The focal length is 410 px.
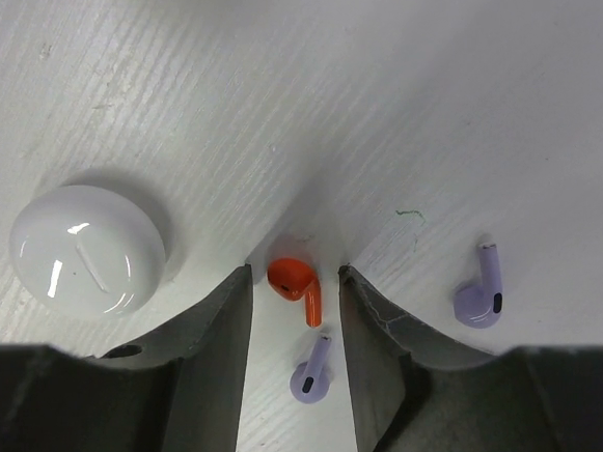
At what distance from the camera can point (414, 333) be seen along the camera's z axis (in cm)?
8.6

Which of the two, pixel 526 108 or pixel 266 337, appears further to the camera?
pixel 266 337

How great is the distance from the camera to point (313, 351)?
0.16 metres

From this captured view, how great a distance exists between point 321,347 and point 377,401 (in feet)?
0.27

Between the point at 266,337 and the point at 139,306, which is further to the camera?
the point at 266,337

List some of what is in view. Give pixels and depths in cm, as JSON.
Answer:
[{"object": "white round disc", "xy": [86, 250], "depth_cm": 12.7}, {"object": "red earbud", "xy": [296, 283], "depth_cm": 14.6}, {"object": "lilac earbud", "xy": [311, 374], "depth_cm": 15.9}]

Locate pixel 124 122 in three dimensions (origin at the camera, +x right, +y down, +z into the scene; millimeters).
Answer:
(-56, -32, 127)

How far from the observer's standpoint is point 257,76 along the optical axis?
0.12 meters

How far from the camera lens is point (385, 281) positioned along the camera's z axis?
0.498 feet

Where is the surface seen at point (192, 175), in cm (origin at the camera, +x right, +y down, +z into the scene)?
(-3.6, -1.7, 13.4)

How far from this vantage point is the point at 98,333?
0.543 ft

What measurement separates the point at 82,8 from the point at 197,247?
8.0cm

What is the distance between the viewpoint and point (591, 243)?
143 millimetres

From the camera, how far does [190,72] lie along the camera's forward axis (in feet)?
0.39

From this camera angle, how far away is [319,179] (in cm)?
13.4

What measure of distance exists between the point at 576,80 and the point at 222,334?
123mm

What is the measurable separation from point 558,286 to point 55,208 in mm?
178
